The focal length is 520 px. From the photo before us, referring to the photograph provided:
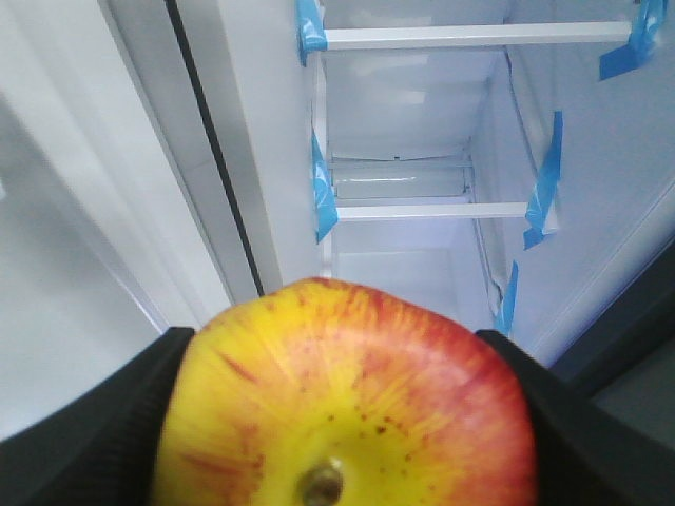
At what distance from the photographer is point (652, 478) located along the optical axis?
0.215ft

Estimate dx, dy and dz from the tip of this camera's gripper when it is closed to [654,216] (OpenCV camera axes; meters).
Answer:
(0.253, -0.046, 0.306)

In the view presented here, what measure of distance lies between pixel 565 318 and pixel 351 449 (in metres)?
0.600

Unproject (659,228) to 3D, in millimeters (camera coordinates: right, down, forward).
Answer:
(259, -6, 429)

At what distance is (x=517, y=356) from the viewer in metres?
0.100

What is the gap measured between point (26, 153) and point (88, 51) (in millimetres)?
43

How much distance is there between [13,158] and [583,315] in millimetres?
571

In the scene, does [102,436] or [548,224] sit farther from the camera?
[548,224]

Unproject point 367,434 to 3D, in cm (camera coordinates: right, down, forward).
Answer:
(0.4, 2.9, 7.6)

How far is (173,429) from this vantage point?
0.276 ft

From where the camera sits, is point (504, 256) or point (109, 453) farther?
point (504, 256)

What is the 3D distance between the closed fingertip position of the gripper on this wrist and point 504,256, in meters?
0.777

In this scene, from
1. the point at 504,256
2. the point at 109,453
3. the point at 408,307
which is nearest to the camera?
the point at 109,453

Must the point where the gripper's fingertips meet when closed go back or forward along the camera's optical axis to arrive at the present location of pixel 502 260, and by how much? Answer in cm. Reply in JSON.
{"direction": "forward", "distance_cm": 75.6}

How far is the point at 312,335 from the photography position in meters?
0.084

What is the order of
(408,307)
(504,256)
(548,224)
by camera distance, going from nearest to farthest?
(408,307), (548,224), (504,256)

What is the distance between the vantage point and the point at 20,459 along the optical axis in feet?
0.219

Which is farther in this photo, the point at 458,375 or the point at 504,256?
the point at 504,256

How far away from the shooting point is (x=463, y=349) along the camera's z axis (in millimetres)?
89

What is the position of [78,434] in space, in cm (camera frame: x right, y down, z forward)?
(-3.7, 2.8, 7.4)

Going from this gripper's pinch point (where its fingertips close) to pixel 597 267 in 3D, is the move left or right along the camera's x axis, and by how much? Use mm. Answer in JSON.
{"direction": "right", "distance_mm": 249}

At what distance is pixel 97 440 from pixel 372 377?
0.130ft

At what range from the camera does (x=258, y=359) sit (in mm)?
83

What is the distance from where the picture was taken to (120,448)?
2.99 inches

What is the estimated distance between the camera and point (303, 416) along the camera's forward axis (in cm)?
7.8

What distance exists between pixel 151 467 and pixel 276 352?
0.028 metres
